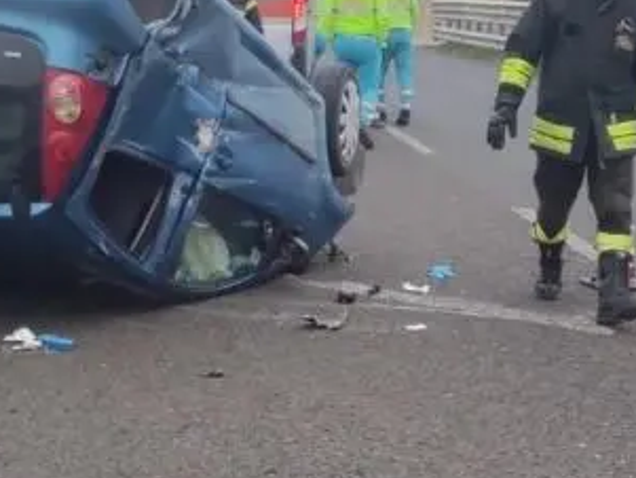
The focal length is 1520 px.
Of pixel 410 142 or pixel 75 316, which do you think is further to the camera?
pixel 410 142

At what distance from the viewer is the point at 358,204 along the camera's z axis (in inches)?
393

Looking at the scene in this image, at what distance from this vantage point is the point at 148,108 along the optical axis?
6.28 meters

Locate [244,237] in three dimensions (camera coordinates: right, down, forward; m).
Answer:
(-0.35, -0.01, 7.12)

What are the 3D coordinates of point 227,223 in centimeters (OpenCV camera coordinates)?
(-42, -7, 699)

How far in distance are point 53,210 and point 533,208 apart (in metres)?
4.58

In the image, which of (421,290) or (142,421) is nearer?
(142,421)

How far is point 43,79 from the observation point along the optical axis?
5.79 meters

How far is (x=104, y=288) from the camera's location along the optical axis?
282 inches

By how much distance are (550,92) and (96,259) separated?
217 cm

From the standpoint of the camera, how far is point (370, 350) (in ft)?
19.9

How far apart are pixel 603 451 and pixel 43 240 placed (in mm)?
2477

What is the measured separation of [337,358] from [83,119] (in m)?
1.36

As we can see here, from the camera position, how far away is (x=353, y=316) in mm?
6681

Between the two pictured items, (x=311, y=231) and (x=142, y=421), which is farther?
(x=311, y=231)

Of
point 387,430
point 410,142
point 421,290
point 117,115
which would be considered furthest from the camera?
point 410,142

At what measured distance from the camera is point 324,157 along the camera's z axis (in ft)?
24.7

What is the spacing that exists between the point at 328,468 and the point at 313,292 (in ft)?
8.59

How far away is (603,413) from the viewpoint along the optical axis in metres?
5.24

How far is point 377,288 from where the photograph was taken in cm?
723

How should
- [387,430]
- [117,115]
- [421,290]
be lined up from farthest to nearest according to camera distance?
1. [421,290]
2. [117,115]
3. [387,430]

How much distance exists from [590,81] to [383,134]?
773cm

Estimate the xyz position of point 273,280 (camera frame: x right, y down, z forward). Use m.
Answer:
(-0.22, 0.20, 7.43)
